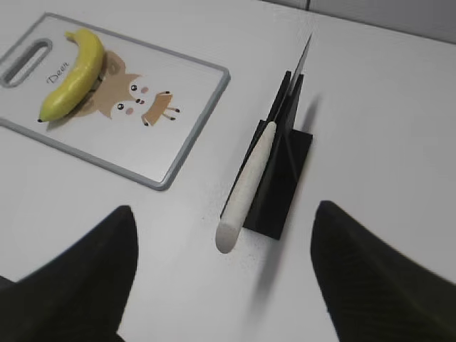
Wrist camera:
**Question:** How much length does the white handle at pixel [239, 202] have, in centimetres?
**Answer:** Maybe 13.3 cm.

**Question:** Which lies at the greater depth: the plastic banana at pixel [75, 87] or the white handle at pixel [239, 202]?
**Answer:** My answer is the plastic banana.

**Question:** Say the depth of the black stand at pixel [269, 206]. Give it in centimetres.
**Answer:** It's roughly 44.2 cm from the lens.

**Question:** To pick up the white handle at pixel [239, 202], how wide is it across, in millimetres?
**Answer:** Somewhere near 20 mm.

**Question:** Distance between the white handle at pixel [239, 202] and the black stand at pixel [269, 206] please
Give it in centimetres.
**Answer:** Estimated: 15.7 cm.

